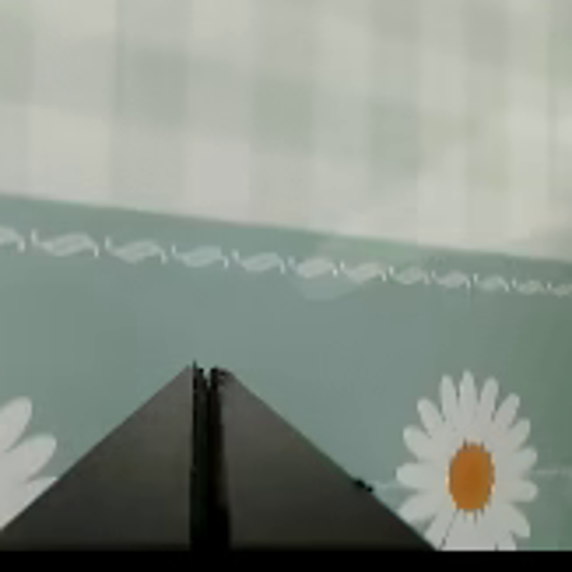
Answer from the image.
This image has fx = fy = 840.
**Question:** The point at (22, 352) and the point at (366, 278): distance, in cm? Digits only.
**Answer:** 19.9

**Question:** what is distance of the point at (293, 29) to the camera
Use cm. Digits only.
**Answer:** 44.5

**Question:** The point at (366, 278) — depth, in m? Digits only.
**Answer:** 0.469

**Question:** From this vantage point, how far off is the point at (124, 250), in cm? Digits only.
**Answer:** 38.2

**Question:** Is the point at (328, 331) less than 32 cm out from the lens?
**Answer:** Nope.

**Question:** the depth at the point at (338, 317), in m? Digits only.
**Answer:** 0.456

